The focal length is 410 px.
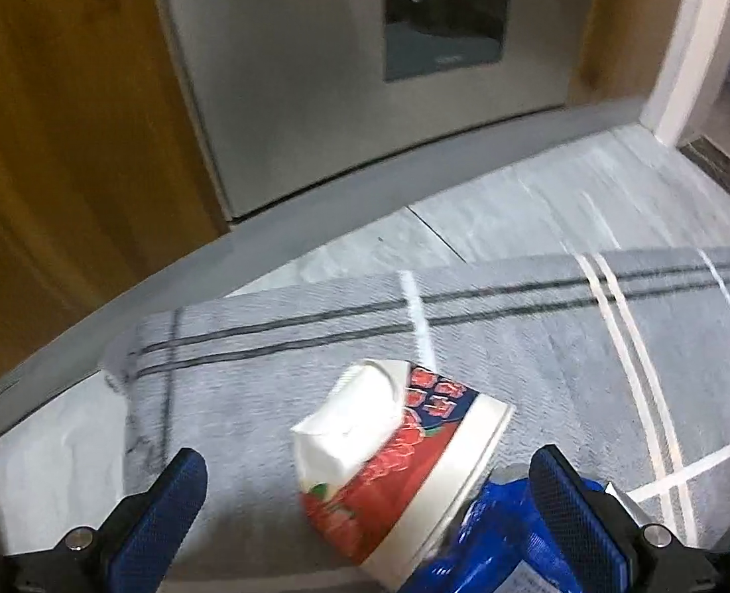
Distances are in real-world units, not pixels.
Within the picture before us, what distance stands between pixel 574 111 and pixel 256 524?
0.802 metres

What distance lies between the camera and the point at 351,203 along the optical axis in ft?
1.746

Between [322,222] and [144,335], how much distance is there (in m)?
0.345

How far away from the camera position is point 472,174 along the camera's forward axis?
0.635 metres

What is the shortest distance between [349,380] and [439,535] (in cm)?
8.0

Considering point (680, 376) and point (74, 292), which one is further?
point (74, 292)

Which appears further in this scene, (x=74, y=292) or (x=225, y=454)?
(x=74, y=292)

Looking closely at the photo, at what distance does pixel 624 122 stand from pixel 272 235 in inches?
34.50

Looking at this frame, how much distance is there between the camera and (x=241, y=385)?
0.629ft

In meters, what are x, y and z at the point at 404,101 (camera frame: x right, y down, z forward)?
(0.047, -0.232, 0.446)

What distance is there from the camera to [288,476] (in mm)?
165

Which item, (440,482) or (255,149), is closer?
(440,482)

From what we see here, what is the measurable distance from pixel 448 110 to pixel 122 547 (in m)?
0.549

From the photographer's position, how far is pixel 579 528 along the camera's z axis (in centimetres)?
7.2

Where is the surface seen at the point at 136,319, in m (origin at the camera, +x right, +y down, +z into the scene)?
(-0.277, 0.022, 0.441)

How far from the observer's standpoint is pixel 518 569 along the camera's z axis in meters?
0.112

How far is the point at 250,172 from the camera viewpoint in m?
0.405

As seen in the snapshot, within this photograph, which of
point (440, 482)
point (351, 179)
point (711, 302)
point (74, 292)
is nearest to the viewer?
point (440, 482)

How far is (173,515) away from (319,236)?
0.483 meters

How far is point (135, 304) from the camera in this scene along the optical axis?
42.6 centimetres

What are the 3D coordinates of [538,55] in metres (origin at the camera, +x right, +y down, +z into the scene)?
(0.252, -0.364, 0.489)

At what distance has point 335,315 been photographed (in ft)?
0.707

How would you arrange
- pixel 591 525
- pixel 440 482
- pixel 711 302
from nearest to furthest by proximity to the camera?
1. pixel 591 525
2. pixel 440 482
3. pixel 711 302
